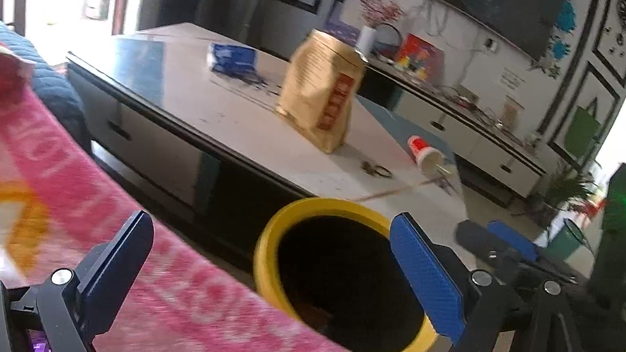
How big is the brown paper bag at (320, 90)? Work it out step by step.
True span ~ 24.9 cm
Endpoints: (306, 137), (336, 39)
Span in the image = sqrt((336 - 306)**2 + (137 - 39)**2) = 102 px
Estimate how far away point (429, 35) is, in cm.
182.8
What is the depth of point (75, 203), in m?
0.233
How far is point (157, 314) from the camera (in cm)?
18.1
